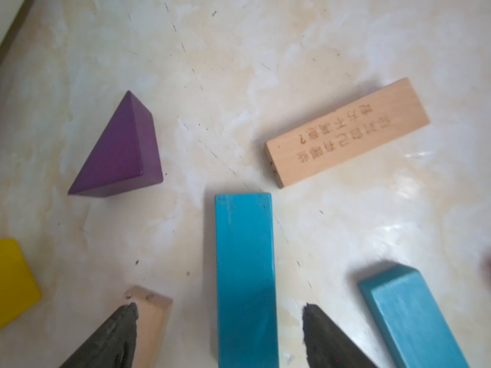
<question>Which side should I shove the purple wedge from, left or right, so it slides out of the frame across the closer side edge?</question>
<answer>right</answer>
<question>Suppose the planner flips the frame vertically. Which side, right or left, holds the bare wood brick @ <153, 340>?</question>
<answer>left</answer>
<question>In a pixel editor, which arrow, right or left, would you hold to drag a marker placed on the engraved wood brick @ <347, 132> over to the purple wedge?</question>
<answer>left</answer>
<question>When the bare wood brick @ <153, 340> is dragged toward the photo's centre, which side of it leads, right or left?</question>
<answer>right</answer>
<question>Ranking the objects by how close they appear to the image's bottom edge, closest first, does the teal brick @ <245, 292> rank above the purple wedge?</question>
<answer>yes</answer>
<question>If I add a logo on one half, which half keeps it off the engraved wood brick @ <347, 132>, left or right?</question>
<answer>left</answer>
